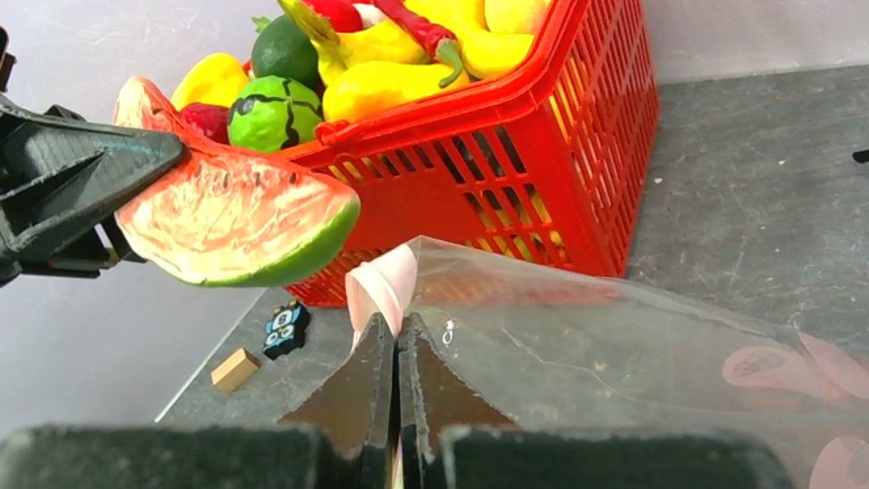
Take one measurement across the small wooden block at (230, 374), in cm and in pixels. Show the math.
Actual size ≈ 5.5 cm
Edges: (215, 387), (251, 357)
Apparent size = sqrt((251 - 215)^2 + (387 - 357)^2) = 47 px
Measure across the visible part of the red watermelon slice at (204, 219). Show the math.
Actual size ≈ 5.8 cm
Edges: (175, 275), (241, 150)
Apparent size = sqrt((241 - 175)^2 + (275 - 150)^2) = 141 px
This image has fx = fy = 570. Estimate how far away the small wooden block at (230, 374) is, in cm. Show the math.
Depth = focal length * actual size / apparent size = 570 * 5.5 / 47 = 66.7 cm
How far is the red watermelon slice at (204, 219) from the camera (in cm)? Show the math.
Depth = focal length * actual size / apparent size = 570 * 5.8 / 141 = 23.4 cm
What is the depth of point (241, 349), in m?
0.68
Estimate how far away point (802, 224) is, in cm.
42.0
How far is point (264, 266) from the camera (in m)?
0.22
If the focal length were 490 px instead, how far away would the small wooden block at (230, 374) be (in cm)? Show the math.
Depth = focal length * actual size / apparent size = 490 * 5.5 / 47 = 57.3 cm
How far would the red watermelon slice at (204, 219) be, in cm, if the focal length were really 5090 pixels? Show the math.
Depth = focal length * actual size / apparent size = 5090 * 5.8 / 141 = 209.4 cm
